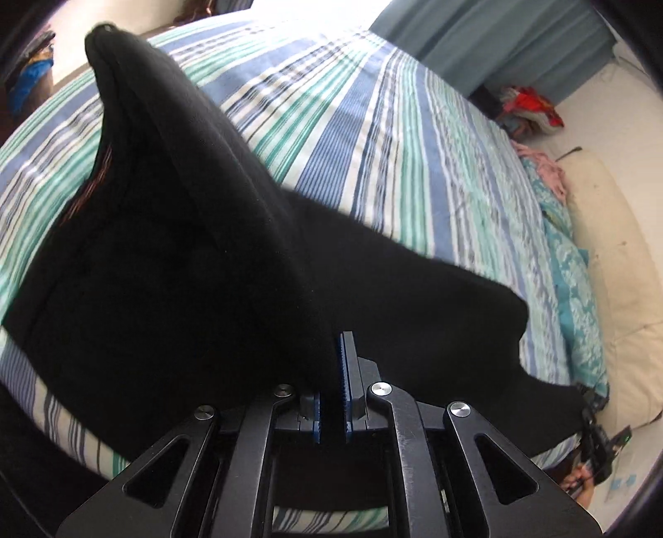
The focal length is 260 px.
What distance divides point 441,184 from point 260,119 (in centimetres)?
31.9

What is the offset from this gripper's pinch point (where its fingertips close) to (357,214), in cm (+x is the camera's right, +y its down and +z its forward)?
(3.1, -9.8, 13.5)

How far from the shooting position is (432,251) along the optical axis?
30.9 centimetres

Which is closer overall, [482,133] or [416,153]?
[416,153]

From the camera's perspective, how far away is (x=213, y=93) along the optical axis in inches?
9.77

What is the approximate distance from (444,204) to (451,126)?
1.572 ft

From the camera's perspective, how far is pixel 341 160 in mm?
293

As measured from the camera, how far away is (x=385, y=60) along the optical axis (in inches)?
26.58

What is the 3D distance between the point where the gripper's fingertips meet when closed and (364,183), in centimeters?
22.3

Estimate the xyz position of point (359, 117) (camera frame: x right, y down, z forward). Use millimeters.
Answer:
(51, -260, 364)

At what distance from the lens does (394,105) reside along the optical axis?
471 millimetres

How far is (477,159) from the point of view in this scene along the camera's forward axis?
0.643 meters

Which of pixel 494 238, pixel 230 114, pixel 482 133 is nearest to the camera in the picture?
pixel 230 114

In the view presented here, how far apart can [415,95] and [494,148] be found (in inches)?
22.08

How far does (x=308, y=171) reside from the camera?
26.0 centimetres

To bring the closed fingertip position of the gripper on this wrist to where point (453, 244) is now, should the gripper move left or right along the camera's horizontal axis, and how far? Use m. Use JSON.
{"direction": "right", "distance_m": 0.184}

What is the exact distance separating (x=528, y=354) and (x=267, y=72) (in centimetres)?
69.4

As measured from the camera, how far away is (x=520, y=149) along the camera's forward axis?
1.205 m

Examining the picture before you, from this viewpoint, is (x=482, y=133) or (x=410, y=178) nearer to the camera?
(x=410, y=178)

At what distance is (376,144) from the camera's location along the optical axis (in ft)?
1.151

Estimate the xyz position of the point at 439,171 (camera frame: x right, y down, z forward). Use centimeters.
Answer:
(21.1, -19.6, 42.7)

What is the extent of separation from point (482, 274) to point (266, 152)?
0.365m

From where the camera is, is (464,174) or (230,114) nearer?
(230,114)

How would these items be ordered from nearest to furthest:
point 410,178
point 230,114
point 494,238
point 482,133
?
point 230,114
point 410,178
point 494,238
point 482,133

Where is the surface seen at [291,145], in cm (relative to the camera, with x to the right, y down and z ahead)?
(-4.3, -14.9, 26.7)

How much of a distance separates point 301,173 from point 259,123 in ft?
0.306
